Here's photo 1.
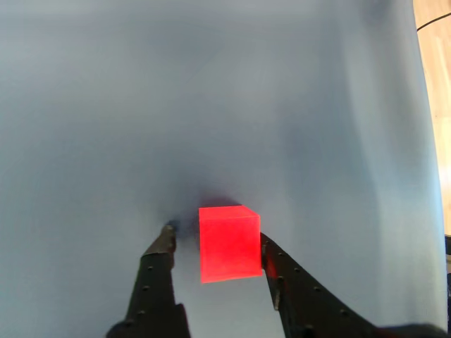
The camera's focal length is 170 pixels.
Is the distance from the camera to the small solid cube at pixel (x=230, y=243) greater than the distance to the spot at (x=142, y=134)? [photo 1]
no
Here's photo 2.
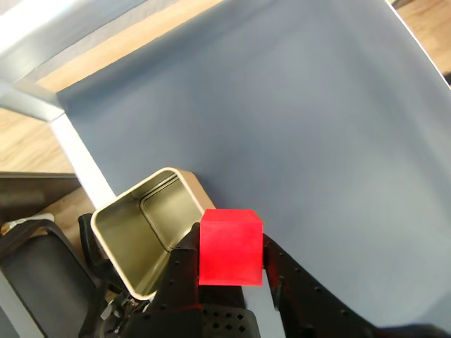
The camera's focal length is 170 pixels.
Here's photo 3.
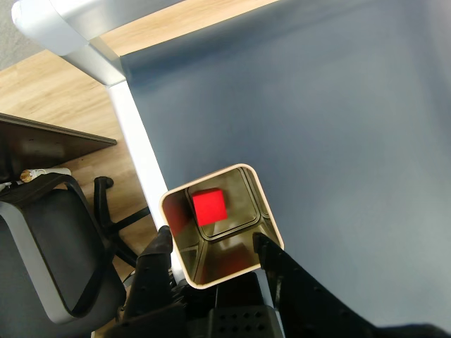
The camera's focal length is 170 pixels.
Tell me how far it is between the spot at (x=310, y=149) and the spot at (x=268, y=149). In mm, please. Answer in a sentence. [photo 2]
I'd say 48 mm.
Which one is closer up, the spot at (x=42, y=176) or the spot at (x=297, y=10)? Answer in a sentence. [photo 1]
The spot at (x=42, y=176) is in front.
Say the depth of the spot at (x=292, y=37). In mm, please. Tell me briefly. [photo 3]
Estimated at 191 mm.
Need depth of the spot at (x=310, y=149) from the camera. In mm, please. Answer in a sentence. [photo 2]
I'd say 201 mm.
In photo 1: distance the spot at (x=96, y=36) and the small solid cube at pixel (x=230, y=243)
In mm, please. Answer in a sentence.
It comes to 177 mm.
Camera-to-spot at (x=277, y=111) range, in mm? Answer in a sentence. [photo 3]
It's about 199 mm away.
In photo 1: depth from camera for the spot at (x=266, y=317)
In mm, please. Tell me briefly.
Looks like 148 mm.
